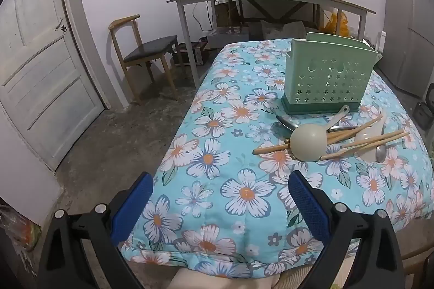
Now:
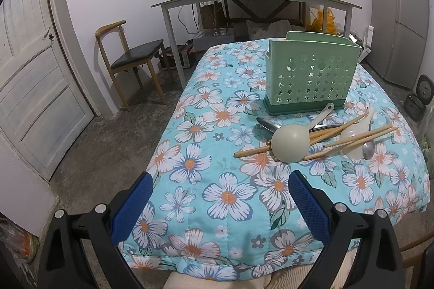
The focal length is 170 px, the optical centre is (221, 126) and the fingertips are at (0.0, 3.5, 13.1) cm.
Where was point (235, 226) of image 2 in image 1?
[253, 222]
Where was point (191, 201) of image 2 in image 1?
[209, 196]
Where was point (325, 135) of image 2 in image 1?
[342, 137]
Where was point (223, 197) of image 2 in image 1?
[241, 193]
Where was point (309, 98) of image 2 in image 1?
[326, 100]
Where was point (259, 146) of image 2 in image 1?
[277, 144]
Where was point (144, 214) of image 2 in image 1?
[157, 209]
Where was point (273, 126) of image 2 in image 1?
[291, 125]
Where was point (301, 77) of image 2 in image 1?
[320, 78]
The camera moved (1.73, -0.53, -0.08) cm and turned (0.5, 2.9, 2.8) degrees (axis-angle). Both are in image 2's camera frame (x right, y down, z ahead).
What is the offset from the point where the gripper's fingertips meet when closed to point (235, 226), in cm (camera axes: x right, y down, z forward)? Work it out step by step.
In image 1: (253, 222)
Lens distortion: too large to triangulate
Depth by eye ≈ 17.6 cm
Right of the camera ≈ 1.7 cm
Down from the camera ≈ 11.8 cm
Offset = (right, down, depth) − fingertips = (1.7, 11.8, 17.6) − (0.0, 3.5, 13.1) = (1.7, 8.3, 4.5) cm
Would the fingertips close on that exact spot? no
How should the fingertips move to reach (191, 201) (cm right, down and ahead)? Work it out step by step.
In image 1: (209, 196)
Lens distortion: too large to triangulate
Depth by eye ≈ 20.6 cm
Right of the camera ≈ -3.9 cm
Down from the camera ≈ 9.8 cm
Offset = (right, down, depth) − fingertips = (-3.9, 9.8, 20.6) − (0.0, 3.5, 13.1) = (-3.9, 6.3, 7.5) cm
Would the fingertips close on that exact spot? no
